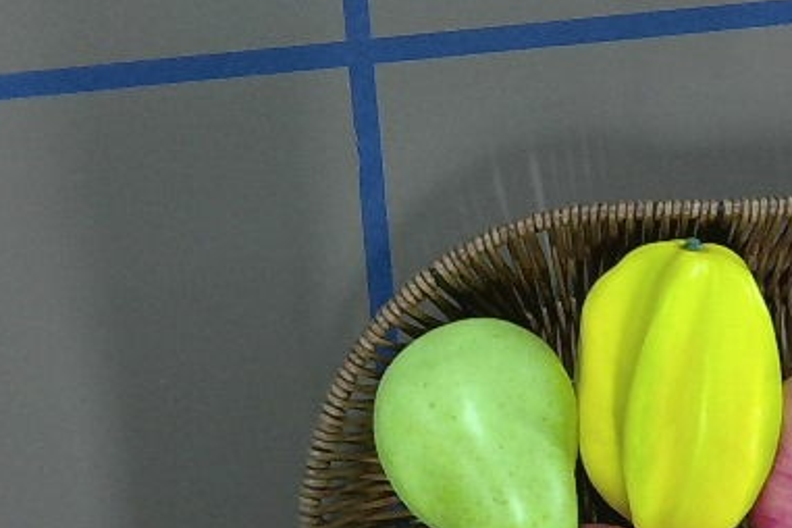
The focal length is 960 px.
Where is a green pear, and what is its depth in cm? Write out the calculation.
Location: (477, 447)
Opposite edges: (377, 452), (577, 448)
Apparent span = √((577 - 377)² + (452 - 448)²) = 200 px
True span ≈ 6.8 cm
Distance = focal length · true span / apparent span = 960 · 6.8 / 200 = 32.6 cm
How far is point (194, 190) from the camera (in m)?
0.38
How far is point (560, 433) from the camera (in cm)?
30.7
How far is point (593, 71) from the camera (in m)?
0.38
